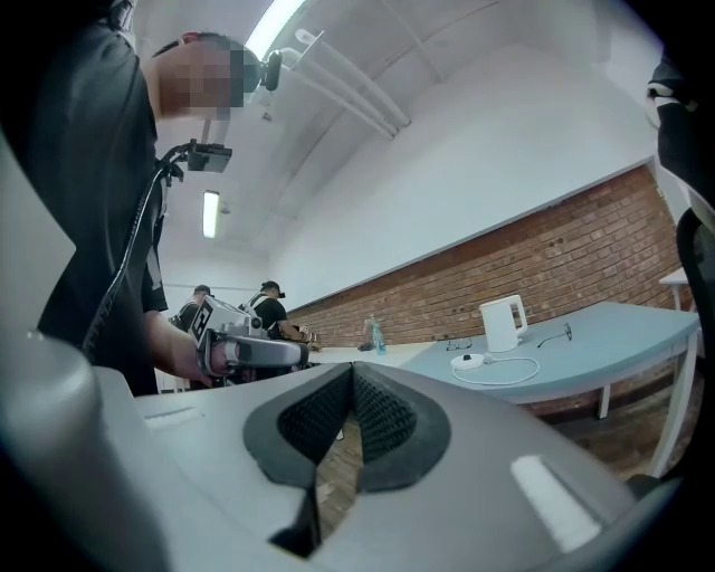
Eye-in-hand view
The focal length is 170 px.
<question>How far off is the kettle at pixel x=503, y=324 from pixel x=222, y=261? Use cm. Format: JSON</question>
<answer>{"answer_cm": 474.5}</answer>
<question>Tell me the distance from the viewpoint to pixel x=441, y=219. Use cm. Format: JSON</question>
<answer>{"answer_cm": 113.6}</answer>
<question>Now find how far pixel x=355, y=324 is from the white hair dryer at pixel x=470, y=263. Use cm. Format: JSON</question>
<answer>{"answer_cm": null}</answer>
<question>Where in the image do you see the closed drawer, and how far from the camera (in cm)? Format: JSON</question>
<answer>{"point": null, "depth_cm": null}</answer>
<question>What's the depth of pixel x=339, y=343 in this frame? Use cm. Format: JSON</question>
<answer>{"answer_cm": 207.9}</answer>
